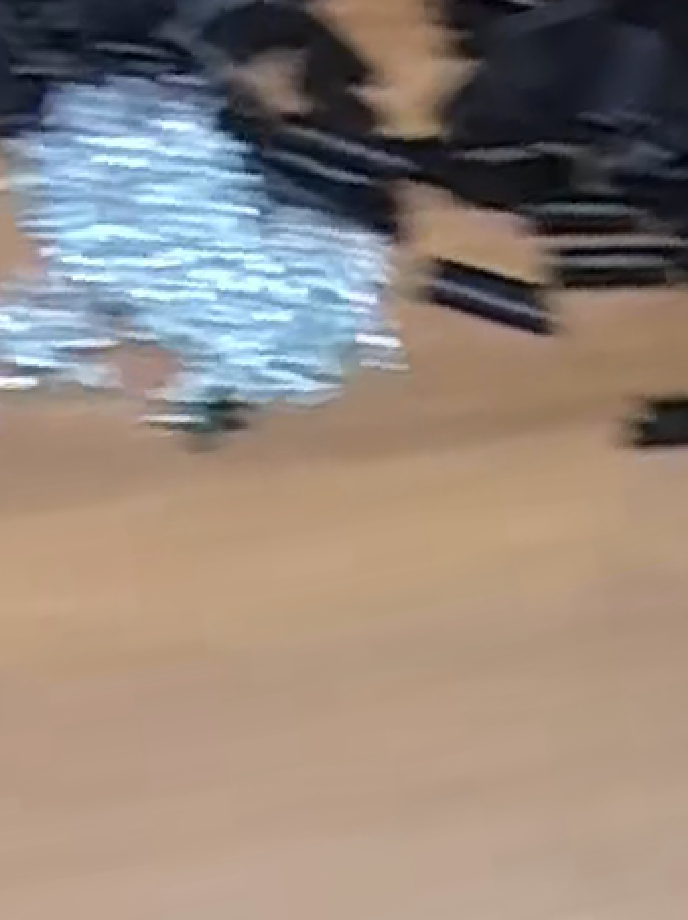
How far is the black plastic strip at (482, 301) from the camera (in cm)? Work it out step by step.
Endpoints: (427, 278), (554, 319)
True size ~ 3.3 cm
Size in the image = sqrt((554 - 427)**2 + (319 - 278)**2) = 133 px
Focal length ~ 1550 px
Depth = focal length * true size / size in the image = 1550 * 3.3 / 133 = 38.5 cm
